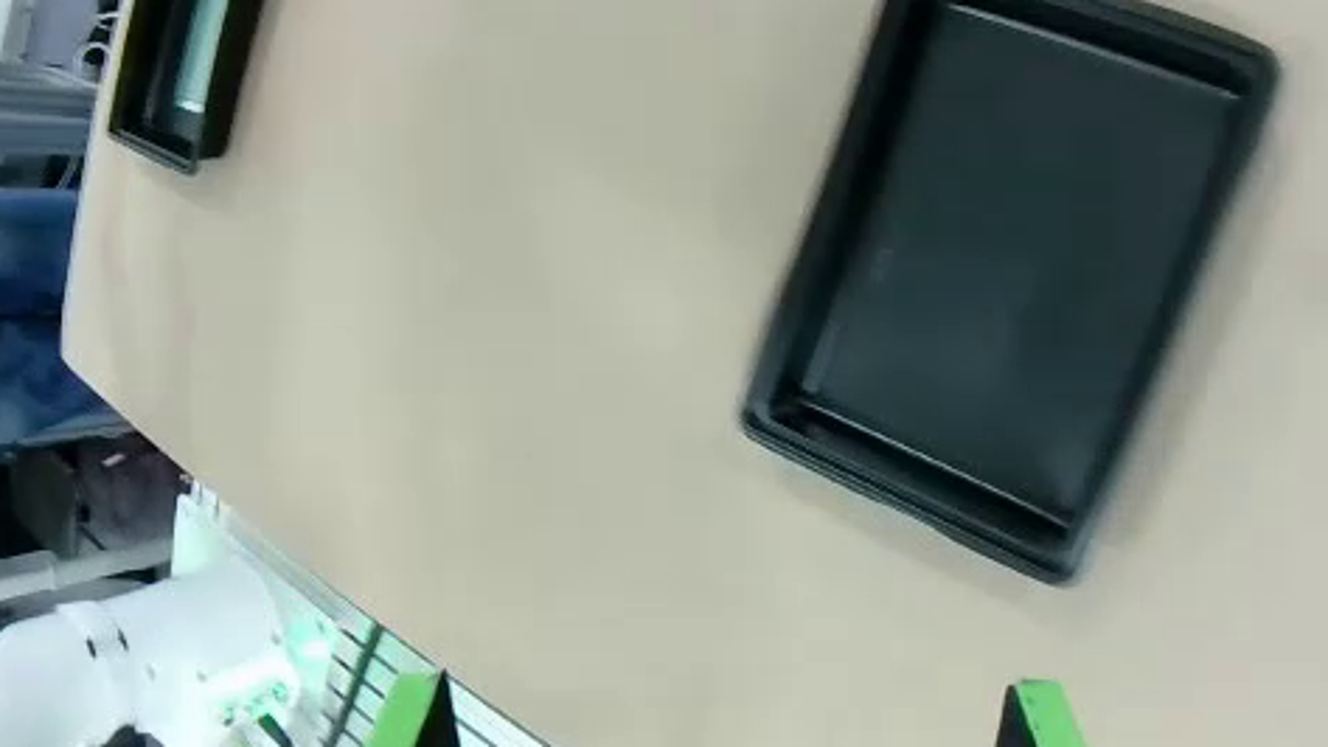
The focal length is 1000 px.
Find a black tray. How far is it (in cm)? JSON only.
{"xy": [1045, 139], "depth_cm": 33.4}
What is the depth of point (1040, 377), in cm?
34.6
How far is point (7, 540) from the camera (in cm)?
206.7
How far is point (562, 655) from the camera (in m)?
0.466
